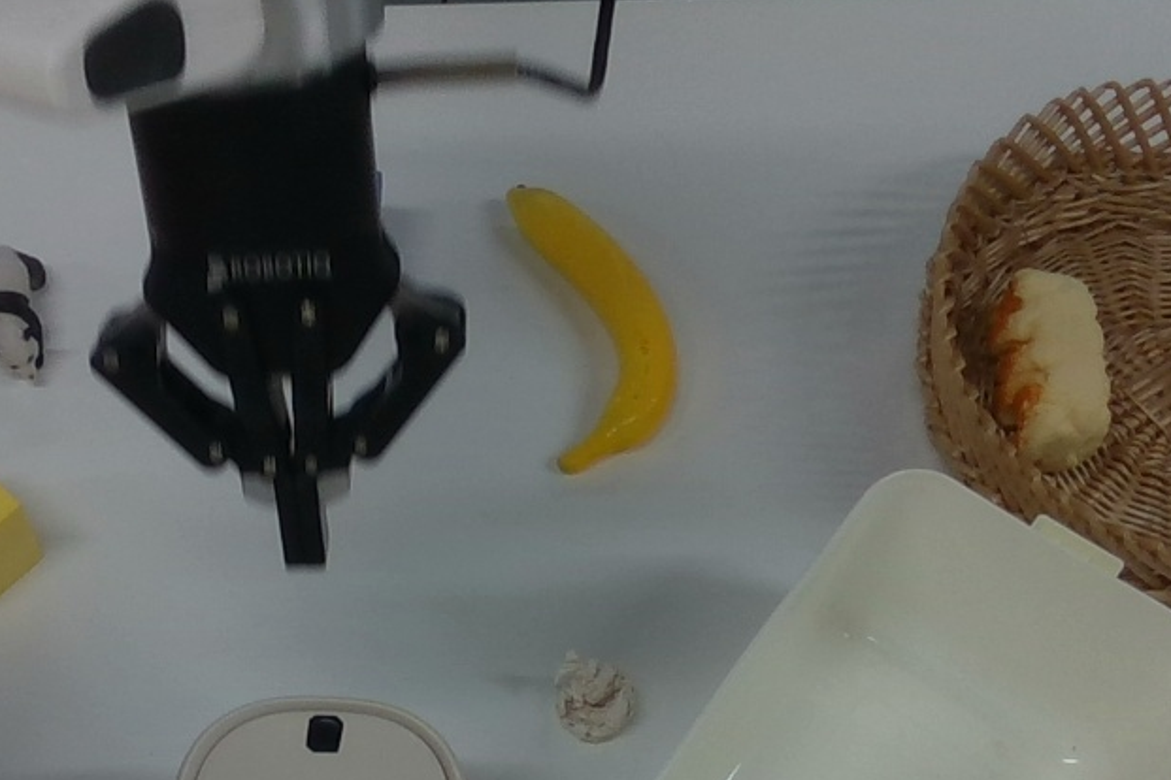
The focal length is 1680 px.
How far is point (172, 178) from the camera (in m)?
0.497
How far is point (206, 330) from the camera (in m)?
0.546
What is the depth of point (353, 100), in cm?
49.7
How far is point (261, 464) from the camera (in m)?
0.572
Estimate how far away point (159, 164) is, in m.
0.499
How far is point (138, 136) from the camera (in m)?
0.501
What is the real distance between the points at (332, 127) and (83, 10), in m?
0.087
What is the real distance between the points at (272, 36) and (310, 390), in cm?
12.3
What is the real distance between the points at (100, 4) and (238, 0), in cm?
3.9
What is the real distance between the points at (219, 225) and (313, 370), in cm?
6.4
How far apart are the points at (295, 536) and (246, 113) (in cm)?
16.1
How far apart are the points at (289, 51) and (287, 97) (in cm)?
2.3
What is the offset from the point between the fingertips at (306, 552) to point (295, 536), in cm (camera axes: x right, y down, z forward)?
-0.3, -0.5, -1.4
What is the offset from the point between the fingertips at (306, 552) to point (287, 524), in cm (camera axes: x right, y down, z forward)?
-0.5, -0.9, -1.9
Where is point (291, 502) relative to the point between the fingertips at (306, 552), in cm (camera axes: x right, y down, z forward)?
-0.4, -1.7, -2.3
